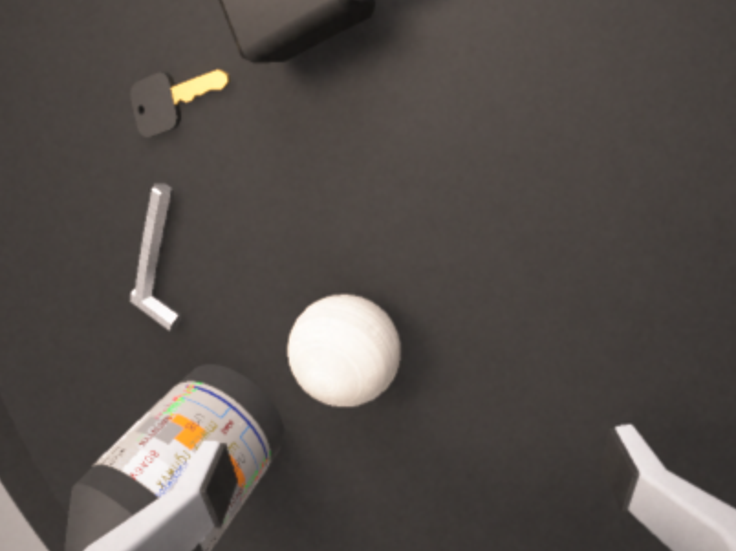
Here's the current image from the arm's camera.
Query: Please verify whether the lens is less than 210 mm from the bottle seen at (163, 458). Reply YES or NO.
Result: YES.
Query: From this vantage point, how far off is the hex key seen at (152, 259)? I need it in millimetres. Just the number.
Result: 197
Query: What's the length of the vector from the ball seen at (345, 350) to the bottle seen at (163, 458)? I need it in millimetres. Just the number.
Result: 86
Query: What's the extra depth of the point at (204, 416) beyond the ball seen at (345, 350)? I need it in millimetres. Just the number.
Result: 42
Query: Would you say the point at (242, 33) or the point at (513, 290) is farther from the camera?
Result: point at (513, 290)
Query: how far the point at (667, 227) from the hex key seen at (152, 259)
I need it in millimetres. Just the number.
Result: 195
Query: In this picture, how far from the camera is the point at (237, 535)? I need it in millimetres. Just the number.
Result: 286
